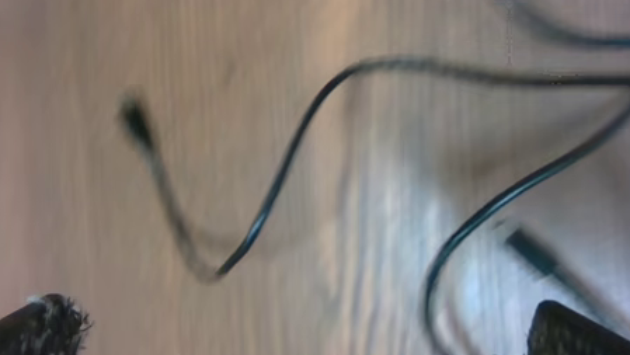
Estimate the distance from the camera to the point at <122, 24>. About 326 mm
Estimate the distance from the camera to the point at <52, 34>. About 363 mm
Estimate the distance from the camera to the point at <331, 268>. About 264 mm
Estimate the distance from the camera to the point at <512, 69>. About 213 mm
Estimate the distance from the camera to the point at <219, 183>. About 296 mm
Estimate the distance from the camera to the point at <556, 229>. About 210 mm
distance from camera to the point at <421, 24>? About 230 mm
From the point at <512, 69>, how far is the point at <52, 34>? About 350 mm
